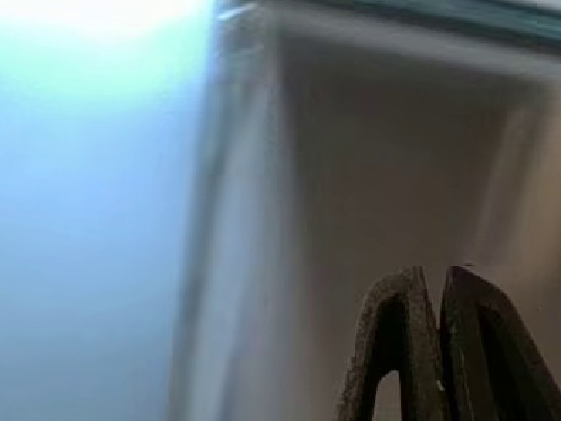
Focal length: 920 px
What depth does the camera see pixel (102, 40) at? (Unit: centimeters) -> That's 68.1 centimeters.
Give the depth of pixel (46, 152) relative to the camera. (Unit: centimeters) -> That's 69.4 centimeters.
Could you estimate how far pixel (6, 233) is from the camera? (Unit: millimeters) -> 704 millimeters, roughly.
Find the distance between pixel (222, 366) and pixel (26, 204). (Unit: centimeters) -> They're about 19.0 centimeters apart.
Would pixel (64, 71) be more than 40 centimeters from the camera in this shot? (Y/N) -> Y
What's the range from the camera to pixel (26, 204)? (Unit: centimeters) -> I'd estimate 70.1 centimeters.
